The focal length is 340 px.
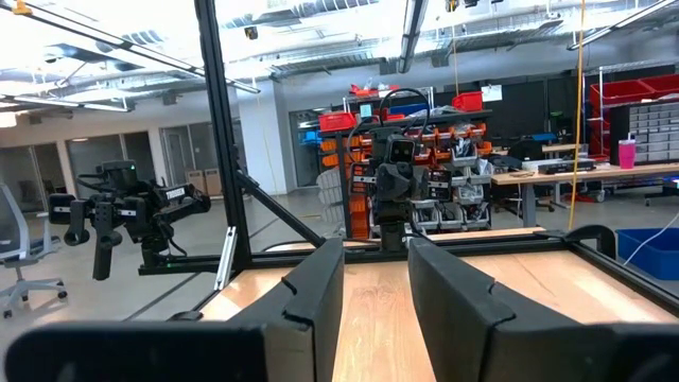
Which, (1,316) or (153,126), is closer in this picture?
(1,316)

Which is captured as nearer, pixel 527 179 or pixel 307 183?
pixel 527 179

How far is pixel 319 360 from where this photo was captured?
0.212 feet

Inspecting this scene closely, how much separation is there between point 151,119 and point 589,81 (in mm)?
5899

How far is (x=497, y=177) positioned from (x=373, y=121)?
0.943 meters

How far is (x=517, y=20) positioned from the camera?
417.5 cm

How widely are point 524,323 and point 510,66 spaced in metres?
5.461

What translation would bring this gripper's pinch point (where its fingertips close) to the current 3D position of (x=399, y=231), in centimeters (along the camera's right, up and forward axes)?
(12.0, -6.8, 66.0)

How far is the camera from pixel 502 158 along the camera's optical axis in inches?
100.33

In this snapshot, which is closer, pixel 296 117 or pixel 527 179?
pixel 527 179

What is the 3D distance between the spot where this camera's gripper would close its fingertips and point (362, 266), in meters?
0.667

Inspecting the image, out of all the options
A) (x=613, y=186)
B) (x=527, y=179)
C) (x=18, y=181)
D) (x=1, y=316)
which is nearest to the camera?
(x=527, y=179)

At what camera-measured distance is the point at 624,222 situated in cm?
306.8

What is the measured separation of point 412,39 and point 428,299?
4989 mm

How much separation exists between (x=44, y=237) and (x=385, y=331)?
3.807 metres

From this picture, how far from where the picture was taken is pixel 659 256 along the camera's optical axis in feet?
6.969

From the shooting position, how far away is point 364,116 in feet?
8.812

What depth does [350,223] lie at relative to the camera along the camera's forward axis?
2.760 meters

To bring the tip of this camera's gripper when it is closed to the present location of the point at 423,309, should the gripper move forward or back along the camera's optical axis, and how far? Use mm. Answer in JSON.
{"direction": "back", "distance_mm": 20}

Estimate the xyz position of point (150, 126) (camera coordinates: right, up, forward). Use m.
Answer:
(-2.873, 0.997, 5.143)

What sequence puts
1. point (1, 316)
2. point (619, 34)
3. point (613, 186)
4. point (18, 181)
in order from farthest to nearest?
point (18, 181)
point (619, 34)
point (613, 186)
point (1, 316)

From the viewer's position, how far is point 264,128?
5323mm

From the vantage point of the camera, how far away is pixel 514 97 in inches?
154.29

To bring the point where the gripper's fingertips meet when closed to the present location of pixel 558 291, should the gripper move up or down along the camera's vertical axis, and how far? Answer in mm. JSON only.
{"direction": "down", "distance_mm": 140}

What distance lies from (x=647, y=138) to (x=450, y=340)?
2846 millimetres

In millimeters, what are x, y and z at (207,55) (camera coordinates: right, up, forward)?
(-289, 297, 740)

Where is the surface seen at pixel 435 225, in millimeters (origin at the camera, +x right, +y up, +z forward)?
(650, -223, 2360)
